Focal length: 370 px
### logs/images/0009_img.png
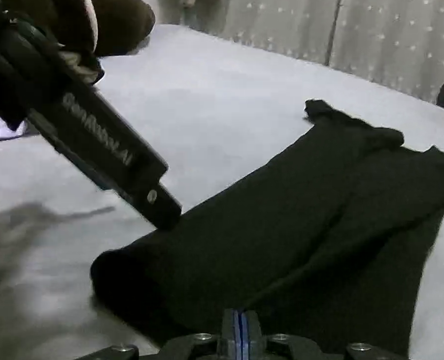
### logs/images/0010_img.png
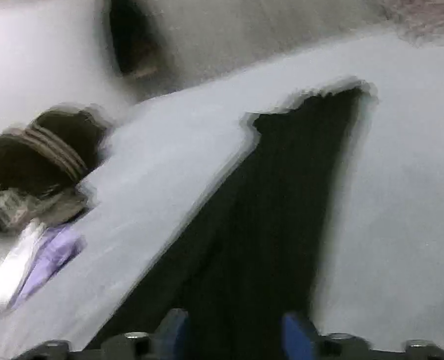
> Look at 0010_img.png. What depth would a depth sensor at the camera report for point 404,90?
about 55 centimeters
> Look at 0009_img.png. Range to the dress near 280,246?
about 25 centimeters
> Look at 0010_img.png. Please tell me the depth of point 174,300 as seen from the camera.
about 29 centimeters
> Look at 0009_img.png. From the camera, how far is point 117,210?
about 26 centimeters
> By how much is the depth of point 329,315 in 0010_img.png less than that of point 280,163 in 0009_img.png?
17 centimeters
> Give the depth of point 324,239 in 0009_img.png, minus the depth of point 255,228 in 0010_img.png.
-8 centimeters
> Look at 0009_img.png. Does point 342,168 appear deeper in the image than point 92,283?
yes
